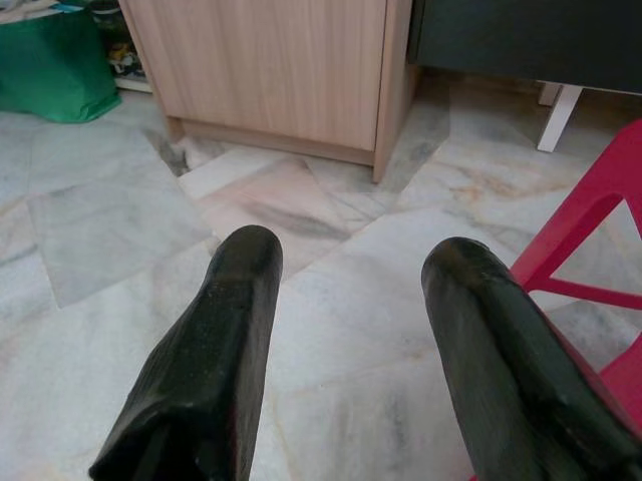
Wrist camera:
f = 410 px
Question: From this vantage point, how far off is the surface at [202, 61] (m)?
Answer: 0.896 m.

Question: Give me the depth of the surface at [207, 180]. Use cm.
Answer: 100.9 cm.

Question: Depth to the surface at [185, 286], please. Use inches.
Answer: 31.2 in.

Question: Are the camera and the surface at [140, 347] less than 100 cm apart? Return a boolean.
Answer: True

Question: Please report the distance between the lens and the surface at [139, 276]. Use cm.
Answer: 81.4 cm.

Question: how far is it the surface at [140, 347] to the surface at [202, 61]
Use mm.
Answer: 618 mm.

